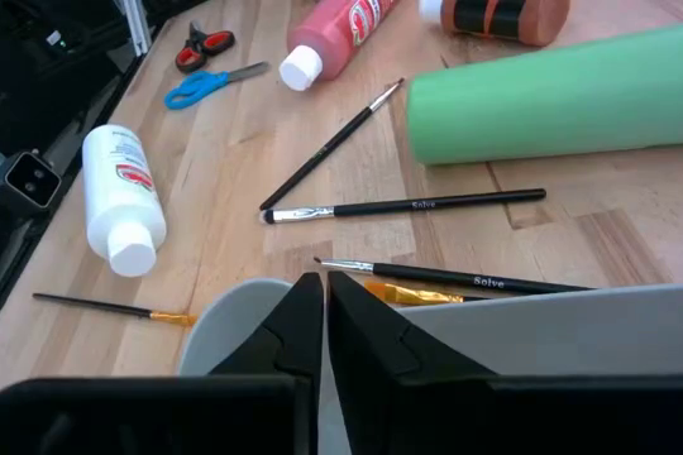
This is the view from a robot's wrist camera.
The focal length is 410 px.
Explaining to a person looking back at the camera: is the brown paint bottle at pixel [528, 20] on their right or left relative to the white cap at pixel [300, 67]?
left
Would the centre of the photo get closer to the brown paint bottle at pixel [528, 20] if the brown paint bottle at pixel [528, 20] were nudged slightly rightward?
no
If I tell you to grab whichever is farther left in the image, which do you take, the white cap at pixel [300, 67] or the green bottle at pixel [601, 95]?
the white cap
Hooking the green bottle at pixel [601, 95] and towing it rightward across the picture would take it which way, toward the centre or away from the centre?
away from the centre
